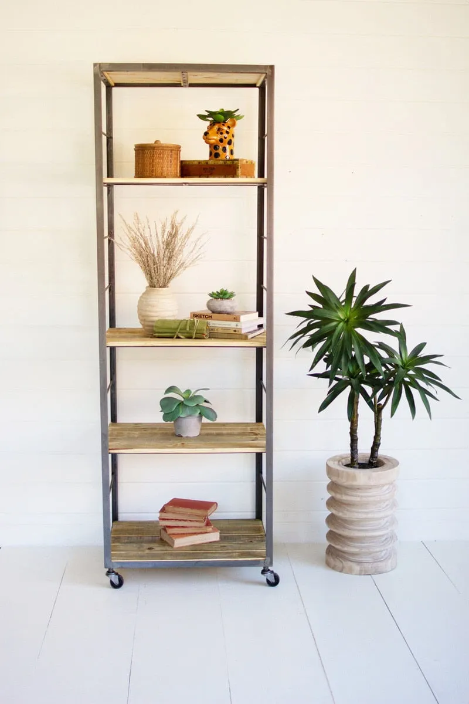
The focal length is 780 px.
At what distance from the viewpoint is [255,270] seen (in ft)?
12.2

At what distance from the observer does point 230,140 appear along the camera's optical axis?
3291mm

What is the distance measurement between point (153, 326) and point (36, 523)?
1.23 m

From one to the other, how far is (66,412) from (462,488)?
1.99 m

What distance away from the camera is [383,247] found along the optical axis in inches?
147

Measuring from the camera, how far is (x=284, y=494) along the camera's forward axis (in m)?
3.88

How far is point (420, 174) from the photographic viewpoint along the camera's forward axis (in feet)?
12.2

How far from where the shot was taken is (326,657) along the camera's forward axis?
281 cm

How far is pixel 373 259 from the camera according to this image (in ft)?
12.3

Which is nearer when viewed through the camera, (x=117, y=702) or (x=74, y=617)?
(x=117, y=702)

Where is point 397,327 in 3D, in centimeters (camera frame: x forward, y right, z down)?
(383, 80, -12)

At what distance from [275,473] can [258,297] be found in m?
0.88

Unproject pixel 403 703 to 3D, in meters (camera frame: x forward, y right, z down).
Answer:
(2.54, 0.55, 1.14)

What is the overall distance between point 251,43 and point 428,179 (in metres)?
1.04

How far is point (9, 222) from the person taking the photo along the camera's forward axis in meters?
3.62

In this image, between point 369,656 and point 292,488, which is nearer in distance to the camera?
point 369,656

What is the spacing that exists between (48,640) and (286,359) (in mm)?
1634

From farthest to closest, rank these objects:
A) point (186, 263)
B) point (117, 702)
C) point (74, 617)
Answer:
point (186, 263)
point (74, 617)
point (117, 702)

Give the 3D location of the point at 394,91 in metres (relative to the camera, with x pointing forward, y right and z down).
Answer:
(3.64, 0.74, -1.21)

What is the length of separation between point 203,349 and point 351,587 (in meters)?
1.27

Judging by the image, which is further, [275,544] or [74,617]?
[275,544]

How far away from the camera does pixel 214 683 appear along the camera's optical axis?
2660mm

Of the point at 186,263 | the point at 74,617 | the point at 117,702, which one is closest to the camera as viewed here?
the point at 117,702
